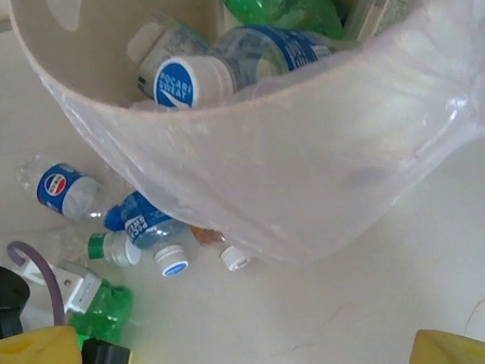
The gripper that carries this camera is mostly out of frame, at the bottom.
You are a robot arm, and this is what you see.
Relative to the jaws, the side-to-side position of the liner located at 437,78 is 6.6 cm to the right.
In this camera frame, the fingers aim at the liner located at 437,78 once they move up.
